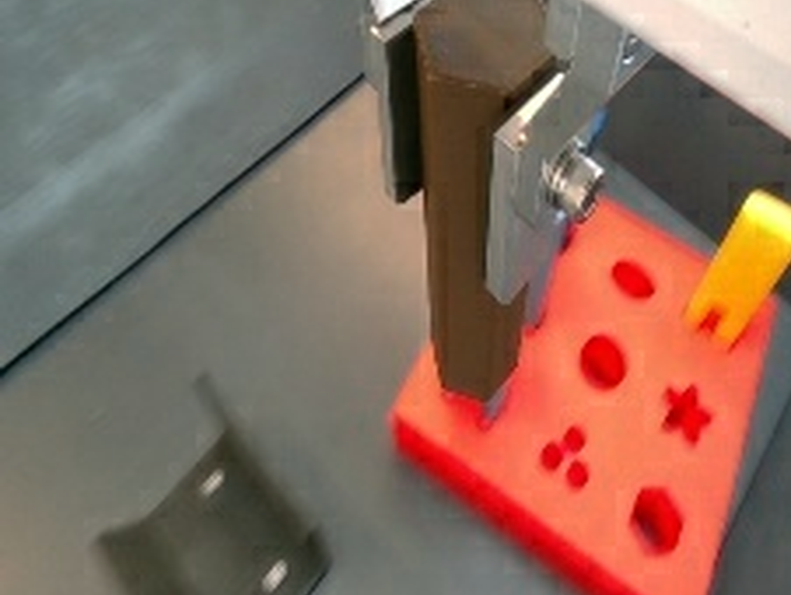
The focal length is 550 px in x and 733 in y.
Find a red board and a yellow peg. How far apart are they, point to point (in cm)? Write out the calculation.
Red board: pixel (614, 449), depth ≈ 39.4 cm
Yellow peg: pixel (768, 232), depth ≈ 35.9 cm
Difference across the image ≈ 14.6 cm
Depth difference = 39.4 − 35.9 = 3.5 cm
Total distance = √(difference across the image² + depth difference²) = √(14.6² + 3.5²) = 15.0 cm
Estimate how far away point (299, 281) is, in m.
0.506
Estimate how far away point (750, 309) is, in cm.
40.2
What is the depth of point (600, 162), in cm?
57.3
